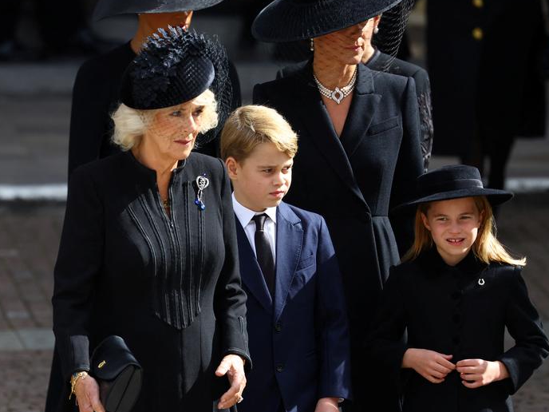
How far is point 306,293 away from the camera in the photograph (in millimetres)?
8733

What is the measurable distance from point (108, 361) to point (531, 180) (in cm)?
1273

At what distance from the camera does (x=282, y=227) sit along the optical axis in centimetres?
871

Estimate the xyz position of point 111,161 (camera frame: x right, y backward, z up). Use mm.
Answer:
(-406, -7948, 110)

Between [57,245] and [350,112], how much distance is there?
858cm

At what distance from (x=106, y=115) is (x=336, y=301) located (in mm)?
1068

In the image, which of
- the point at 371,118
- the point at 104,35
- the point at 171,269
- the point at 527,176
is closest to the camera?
the point at 171,269

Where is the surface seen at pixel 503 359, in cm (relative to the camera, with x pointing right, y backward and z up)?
(63, -878, -42)

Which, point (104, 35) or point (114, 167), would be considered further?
point (104, 35)

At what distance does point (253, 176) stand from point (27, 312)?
7.14 meters

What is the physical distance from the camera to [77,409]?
7.83 metres

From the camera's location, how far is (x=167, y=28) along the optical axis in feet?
29.3

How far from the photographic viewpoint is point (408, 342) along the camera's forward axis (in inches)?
356

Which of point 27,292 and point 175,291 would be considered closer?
point 175,291

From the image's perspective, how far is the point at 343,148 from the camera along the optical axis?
9343mm

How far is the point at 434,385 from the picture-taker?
8.87 metres

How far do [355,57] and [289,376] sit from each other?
1.06 meters

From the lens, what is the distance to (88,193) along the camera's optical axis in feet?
25.6

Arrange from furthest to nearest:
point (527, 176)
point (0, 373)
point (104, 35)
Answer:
point (104, 35) > point (527, 176) > point (0, 373)

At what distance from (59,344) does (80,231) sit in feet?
0.91

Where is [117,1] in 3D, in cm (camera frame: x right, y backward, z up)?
(-47, -949, 61)

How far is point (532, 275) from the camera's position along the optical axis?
16897 mm

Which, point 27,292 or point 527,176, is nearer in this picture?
point 27,292
